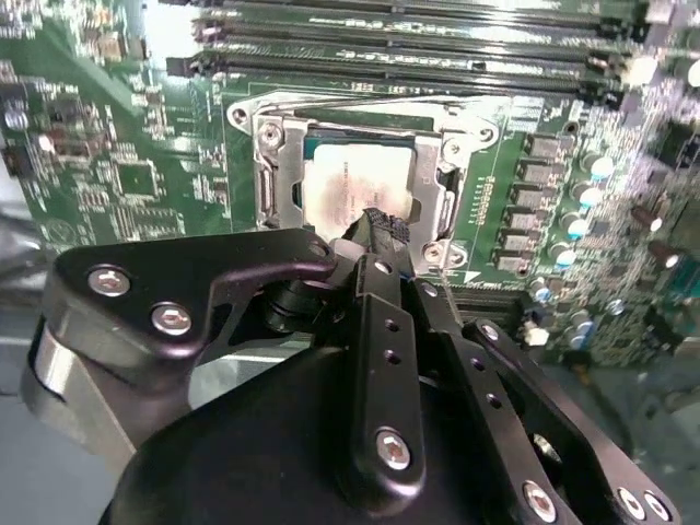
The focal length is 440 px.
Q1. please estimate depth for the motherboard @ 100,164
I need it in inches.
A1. 6.9 in

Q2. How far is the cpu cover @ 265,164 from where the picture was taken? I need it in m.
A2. 0.170 m

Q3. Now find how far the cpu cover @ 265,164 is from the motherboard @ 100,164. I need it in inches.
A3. 2.7 in

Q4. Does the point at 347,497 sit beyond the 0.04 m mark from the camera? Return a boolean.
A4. True

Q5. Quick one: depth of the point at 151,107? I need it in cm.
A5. 16.4 cm

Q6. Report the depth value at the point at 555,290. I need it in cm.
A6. 20.2 cm

